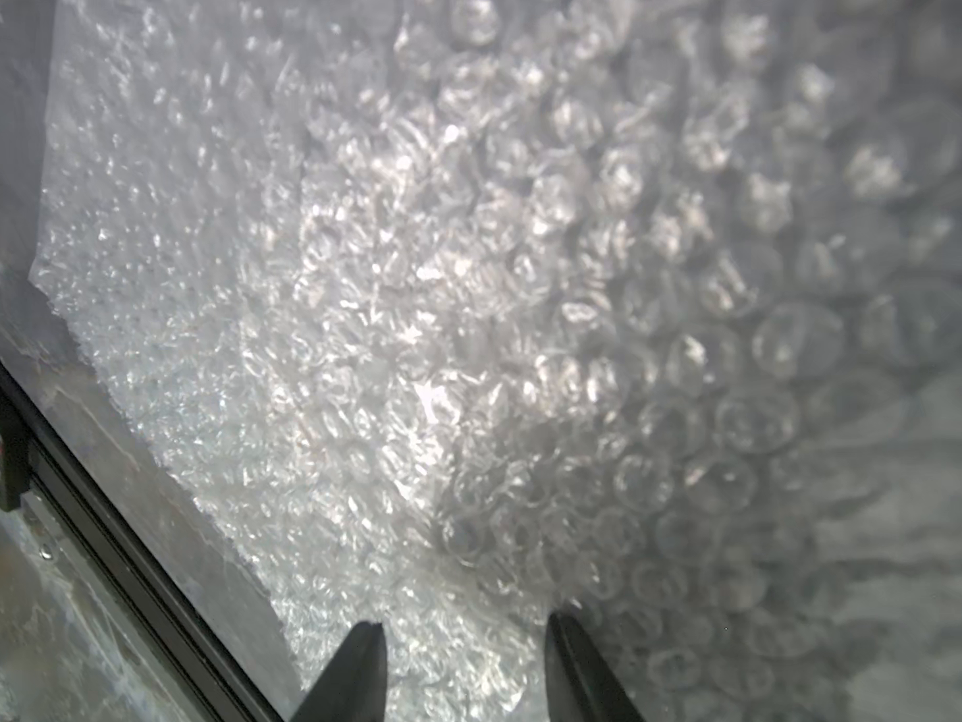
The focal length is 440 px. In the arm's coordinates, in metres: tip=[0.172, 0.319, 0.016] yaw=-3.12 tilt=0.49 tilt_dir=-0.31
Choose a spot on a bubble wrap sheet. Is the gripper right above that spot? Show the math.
Bubble wrap sheet: at (602, 306)
Going straight down, the gripper lands at: (488, 605)
Error right in the picture ≈ 0.020 m
Error up in the picture ≈ 0.068 m
Picture right, in the arm's axes = (cos(yaw), sin(yaw)) = (cos(-3.12), sin(-3.12)) = (-1.000, -0.022)
Picture up, in the arm's axes = (-sin(yaw), cos(yaw)) = (0.022, -1.000)
Move = error right × picture right + error up × picture up = 0.020 × (-1.000, -0.022) + 0.068 × (0.022, -1.000) = (-0.019, -0.068) m
Target = tip + move = (0.172, 0.319) + (-0.019, -0.068) = (0.153, 0.251) m
Length of the move = √((-0.019)² + (-0.068)²) = 0.071 m
Lined up (within 0.02 m)? 0.071 ≥ 0.02, so no
